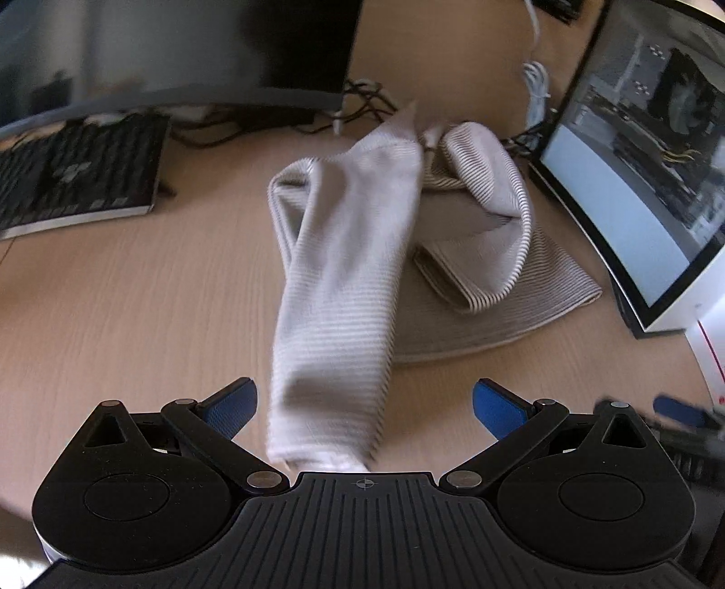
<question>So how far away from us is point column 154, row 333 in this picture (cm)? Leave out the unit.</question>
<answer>19.4</answer>
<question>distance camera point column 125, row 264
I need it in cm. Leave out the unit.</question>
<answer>22.0</answer>
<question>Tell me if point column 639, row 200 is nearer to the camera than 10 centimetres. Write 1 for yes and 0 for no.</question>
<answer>0</answer>
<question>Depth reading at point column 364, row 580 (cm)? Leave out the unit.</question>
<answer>3.5</answer>
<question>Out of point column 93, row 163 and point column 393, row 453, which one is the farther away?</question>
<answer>point column 93, row 163</answer>
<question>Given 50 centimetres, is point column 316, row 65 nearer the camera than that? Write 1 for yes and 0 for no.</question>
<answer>1</answer>
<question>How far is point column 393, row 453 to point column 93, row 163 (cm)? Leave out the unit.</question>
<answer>38.1</answer>
